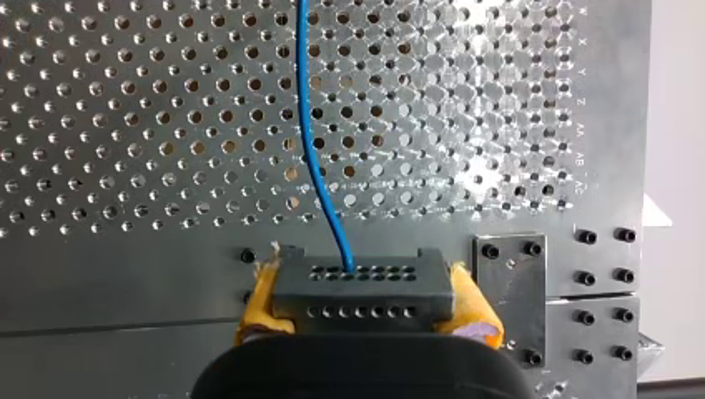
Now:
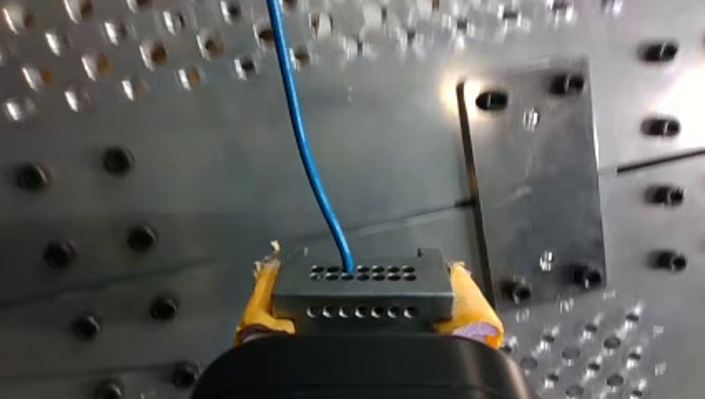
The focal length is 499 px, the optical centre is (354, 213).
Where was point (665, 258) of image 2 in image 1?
[581, 354]
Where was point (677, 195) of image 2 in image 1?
[591, 318]
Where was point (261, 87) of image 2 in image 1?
[369, 229]
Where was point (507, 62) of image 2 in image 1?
[500, 233]
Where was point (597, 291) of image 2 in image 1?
[538, 368]
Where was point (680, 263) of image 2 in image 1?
[589, 358]
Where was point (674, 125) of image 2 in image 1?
[590, 279]
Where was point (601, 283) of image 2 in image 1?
[541, 364]
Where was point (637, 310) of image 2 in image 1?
[563, 383]
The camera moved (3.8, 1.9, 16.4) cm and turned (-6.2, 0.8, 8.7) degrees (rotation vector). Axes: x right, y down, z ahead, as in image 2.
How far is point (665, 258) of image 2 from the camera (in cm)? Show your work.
Same point in image 1: (581, 354)
Lens distortion: small
With the camera's turn undone = (581, 354) rotated by (6.2, -0.8, -8.7) degrees = (582, 263)
Shift in x = 582 − 665 = -83 px
Pixels from centre = 582 − 354 = 228 px
Depth = (focal length × move right − pixels from centre × move ahead) / shift = (499 × 3.8 − 228 × 16.4) / (-83) = (1896.2 − 3739.2) / (-83) = -1843 / (-83) = 22.2 cm
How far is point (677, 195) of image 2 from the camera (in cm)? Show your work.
Same point in image 1: (591, 318)
Lens distortion: small
With the camera's turn undone = (591, 318) rotated by (6.2, -0.8, -8.7) degrees = (588, 227)
Shift in x = 588 − 677 = -89 px
Pixels from centre = 588 − 354 = 234 px
Depth = (focal length × move right − pixels from centre × move ahead) / shift = (499 × 3.8 − 234 × 16.4) / (-89) = (1896.2 − 3837.6) / (-89) = -1941.4 / (-89) = 21.8 cm
